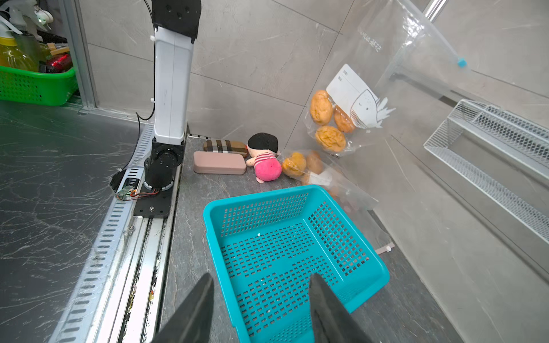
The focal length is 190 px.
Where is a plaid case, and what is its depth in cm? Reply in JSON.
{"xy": [216, 145], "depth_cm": 64.0}
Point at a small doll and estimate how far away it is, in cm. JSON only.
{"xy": [262, 142], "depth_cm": 67.4}
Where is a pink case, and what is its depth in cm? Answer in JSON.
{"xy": [210, 162], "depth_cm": 58.5}
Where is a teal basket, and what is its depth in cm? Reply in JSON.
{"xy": [283, 235], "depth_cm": 51.7}
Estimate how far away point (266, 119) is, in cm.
80.4
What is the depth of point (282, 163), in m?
0.653
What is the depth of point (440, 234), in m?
0.576
